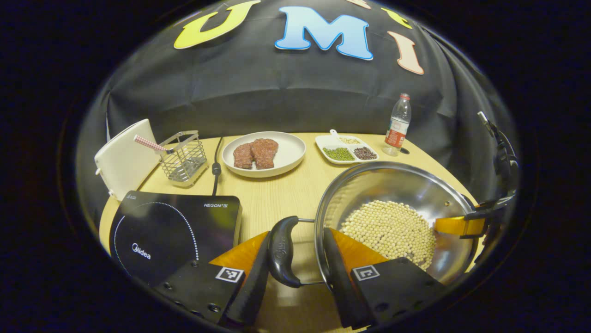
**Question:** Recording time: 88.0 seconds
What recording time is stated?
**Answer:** 88.0 seconds

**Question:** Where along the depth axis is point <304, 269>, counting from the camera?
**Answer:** 155 mm

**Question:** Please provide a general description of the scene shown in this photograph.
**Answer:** A wide-angle view shows a light wooden table set with a black cooktop, a metal pan holding pale round pieces, a white plate of reddish-brown food, a divided dish, a wire basket and a plastic bottle. Gripper fingers in black and orange extend in from the bottom of the view. Dark fabric with large colourful letters hangs behind the table.

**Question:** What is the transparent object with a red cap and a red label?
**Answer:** It is a plastic bottle.

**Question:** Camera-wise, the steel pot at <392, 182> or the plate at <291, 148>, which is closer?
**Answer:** the steel pot

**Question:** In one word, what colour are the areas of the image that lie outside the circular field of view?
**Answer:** Black

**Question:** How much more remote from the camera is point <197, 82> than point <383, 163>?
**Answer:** 134 mm

